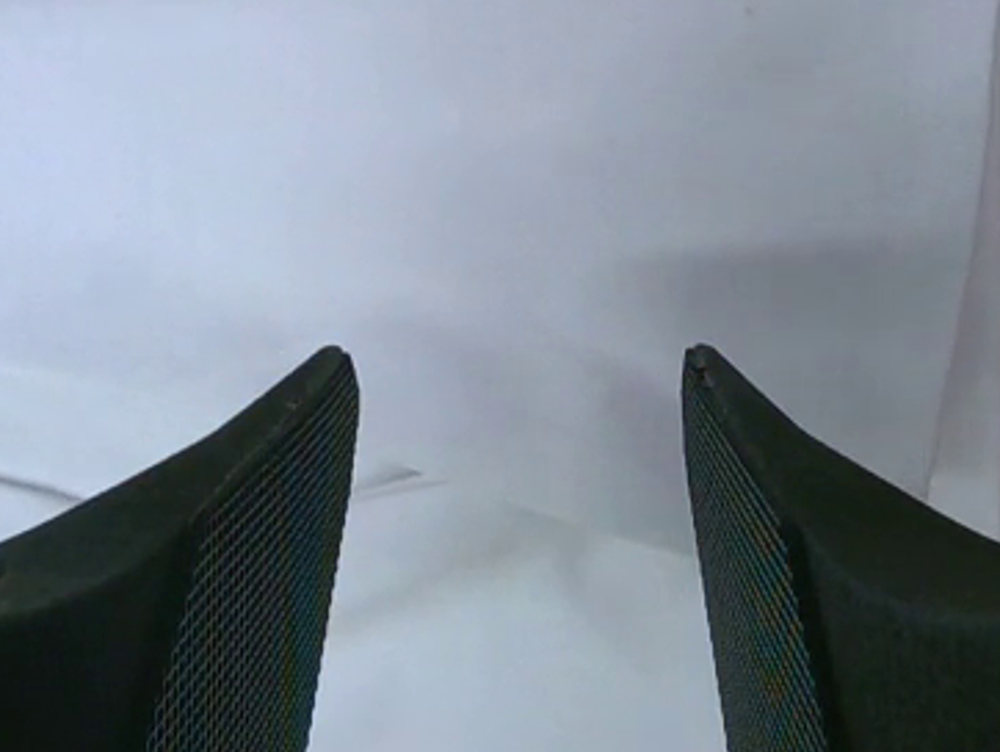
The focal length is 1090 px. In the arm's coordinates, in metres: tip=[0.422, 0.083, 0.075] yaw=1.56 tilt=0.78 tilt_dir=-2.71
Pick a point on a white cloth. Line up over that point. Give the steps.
White cloth: pixel (6, 233)
Spot straight below the gripper: (634, 289)
Gap right in the picture: about -0.155 m
Gap up in the picture: about 0.001 m
Picture right, in the arm's axes = (cos(yaw), sin(yaw)) = (cos(1.56), sin(1.56)) = (0.011, 1.000)
Picture up, in the arm's axes = (-sin(yaw), cos(yaw)) = (-1.000, 0.011)
Move = gap right * picture right + gap up * picture up = -0.155 * (0.011, 1.000) + 0.001 * (-1.000, 0.011) = (-0.003, -0.155) m
New position = tip + move = (0.422, 0.083) + (-0.003, -0.155) = (0.419, -0.072) m
Distance to move = sqrt((-0.003)^2 + (-0.155)^2) = 0.155 m
Lined up before moving (within 0.02 m)? 0.155 >= 0.02, so no
